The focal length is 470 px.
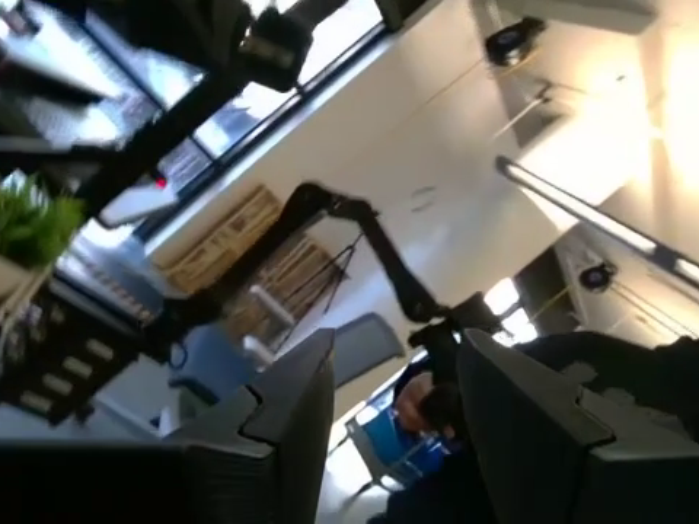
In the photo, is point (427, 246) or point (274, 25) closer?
point (274, 25)

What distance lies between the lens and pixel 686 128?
8.358ft

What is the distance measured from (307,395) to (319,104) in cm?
356.1

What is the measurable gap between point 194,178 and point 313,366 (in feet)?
12.339

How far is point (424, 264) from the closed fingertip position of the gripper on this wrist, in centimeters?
366.0

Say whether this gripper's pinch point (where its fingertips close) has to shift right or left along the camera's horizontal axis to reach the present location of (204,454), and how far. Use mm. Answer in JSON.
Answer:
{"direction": "left", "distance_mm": 22}

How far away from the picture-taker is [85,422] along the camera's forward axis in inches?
67.66

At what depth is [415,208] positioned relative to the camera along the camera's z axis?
11.884 ft

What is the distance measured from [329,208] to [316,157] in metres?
2.729

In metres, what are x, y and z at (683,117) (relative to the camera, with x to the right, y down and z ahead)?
(1.800, -0.780, 2.505)

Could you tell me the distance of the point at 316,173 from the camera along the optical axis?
351.3 centimetres

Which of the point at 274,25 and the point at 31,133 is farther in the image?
the point at 31,133

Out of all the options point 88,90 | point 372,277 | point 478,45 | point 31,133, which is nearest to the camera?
point 31,133

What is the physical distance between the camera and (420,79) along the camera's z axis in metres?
3.428

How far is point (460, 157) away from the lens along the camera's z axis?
11.702 ft

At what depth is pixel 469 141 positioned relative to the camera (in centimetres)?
354.9

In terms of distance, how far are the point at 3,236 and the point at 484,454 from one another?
2.050 feet

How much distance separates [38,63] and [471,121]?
10.058ft

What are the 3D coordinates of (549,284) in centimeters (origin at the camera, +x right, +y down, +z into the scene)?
(205.6, 23.3, 480.5)

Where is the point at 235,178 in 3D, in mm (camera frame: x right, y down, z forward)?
(-838, -614, 3472)

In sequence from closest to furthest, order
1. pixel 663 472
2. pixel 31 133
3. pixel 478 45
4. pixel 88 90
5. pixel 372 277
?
1. pixel 663 472
2. pixel 31 133
3. pixel 88 90
4. pixel 478 45
5. pixel 372 277

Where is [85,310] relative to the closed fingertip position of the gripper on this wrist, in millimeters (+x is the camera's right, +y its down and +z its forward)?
(-421, 56, 620)

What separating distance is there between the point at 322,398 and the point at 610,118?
3.518 meters

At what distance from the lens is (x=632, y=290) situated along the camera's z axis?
13.551ft

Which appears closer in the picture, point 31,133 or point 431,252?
point 31,133

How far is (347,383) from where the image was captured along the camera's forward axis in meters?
1.737

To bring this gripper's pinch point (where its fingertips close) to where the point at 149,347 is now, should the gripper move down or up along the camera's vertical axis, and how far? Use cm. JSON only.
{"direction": "down", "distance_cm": 12.7}
